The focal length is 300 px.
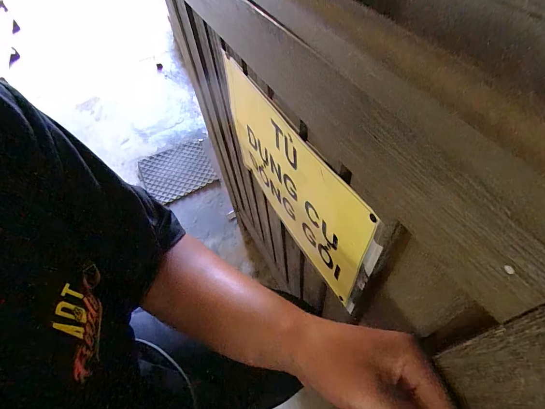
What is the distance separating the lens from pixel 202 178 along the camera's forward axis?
1.281 m

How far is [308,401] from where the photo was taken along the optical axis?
741 mm

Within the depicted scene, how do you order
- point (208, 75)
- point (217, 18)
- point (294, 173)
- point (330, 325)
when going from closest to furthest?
point (330, 325), point (294, 173), point (217, 18), point (208, 75)

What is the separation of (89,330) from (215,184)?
3.312 feet

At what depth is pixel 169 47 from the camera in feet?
7.658

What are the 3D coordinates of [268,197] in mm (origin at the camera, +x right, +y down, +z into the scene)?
(-6, -12, 483)

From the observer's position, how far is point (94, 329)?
0.252 meters

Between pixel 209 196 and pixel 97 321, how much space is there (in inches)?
37.47

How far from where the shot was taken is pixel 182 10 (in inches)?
18.94

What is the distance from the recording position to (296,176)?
1.057 ft

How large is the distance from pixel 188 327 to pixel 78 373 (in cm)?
11.4

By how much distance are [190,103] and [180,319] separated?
1643 mm

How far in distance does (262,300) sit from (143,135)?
1488 millimetres

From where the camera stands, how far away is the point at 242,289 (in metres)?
0.308

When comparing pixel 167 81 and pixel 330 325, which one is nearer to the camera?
pixel 330 325

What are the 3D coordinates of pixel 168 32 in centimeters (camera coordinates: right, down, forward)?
(-79.2, -131.7, 229.2)

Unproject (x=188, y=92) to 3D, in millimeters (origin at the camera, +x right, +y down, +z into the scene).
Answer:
(-506, -675, 1810)

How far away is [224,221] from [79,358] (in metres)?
0.912

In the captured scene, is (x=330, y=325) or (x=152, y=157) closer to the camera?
(x=330, y=325)

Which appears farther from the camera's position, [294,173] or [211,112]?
[211,112]

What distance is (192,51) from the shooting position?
0.564m

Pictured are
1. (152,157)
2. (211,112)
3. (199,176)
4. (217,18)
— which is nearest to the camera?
(217,18)

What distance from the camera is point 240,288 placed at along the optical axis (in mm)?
309
